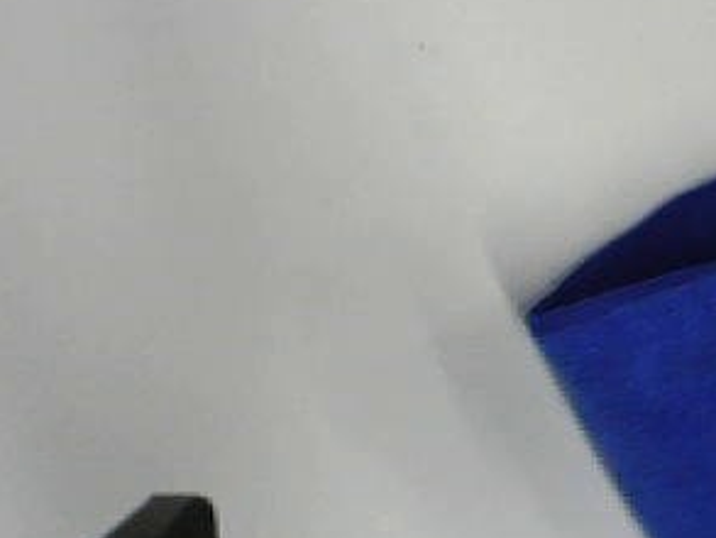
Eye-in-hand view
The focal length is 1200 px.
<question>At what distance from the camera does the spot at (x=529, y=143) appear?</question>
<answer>41.2 centimetres, roughly.</answer>
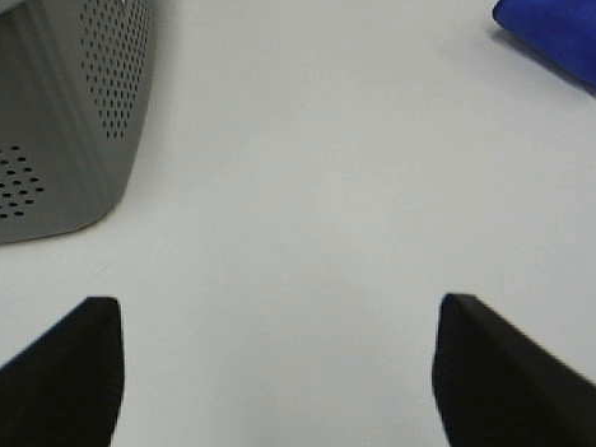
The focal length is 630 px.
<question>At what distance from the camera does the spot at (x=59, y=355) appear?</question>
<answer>9.3 centimetres, roughly.</answer>
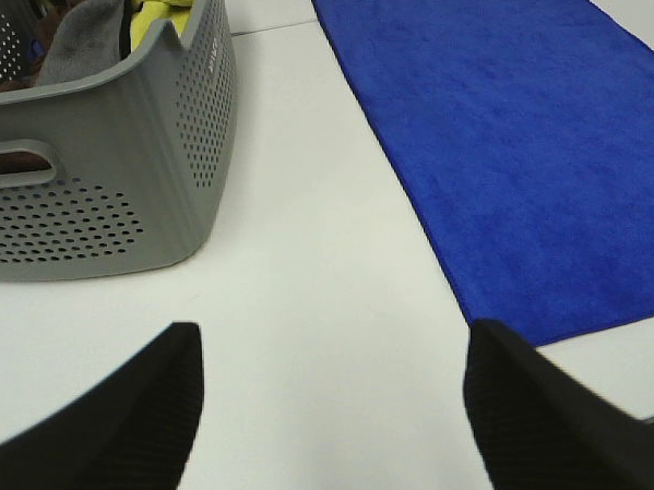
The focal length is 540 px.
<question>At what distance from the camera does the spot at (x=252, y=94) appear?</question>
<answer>60.6 centimetres, roughly.</answer>
